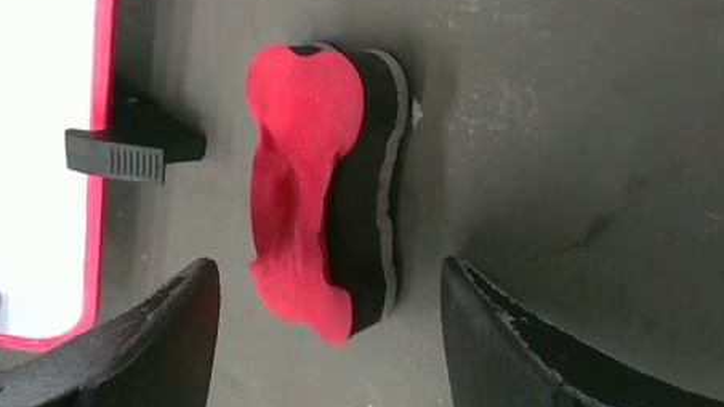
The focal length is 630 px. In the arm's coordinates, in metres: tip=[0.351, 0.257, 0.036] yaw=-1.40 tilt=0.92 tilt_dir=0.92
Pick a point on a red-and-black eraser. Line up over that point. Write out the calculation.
Red-and-black eraser: at (322, 189)
Where the gripper would land: (334, 269)
Error right in the image ≈ -0.003 m
Error up in the image ≈ 0.020 m
Image right, in the arm's axes = (cos(yaw), sin(yaw)) = (cos(-1.40), sin(-1.40)) = (0.170, -0.985)
Image up, in the arm's axes = (-sin(yaw), cos(yaw)) = (0.985, 0.170)
Move = error right × image right + error up × image up = -0.003 × (0.170, -0.985) + 0.020 × (0.985, 0.170) = (0.019, 0.006) m
Goal = tip + move = (0.351, 0.257) + (0.019, 0.006) = (0.370, 0.263) m
Distance to move = √(0.019² + 0.006²) = 0.01992 m
Lined up to begin with (within 0.02 m)? 0.01992 < 0.02, so yes
